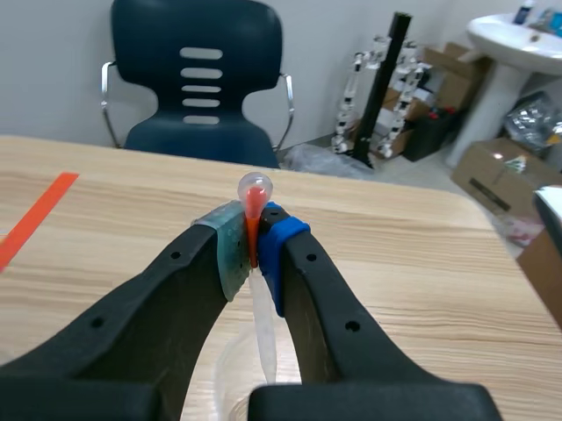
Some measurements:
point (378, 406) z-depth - 4.2 cm
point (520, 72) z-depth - 169.0 cm
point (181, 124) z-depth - 107.5 cm
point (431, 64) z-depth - 198.8 cm
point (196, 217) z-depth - 38.2 cm
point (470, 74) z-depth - 185.5 cm
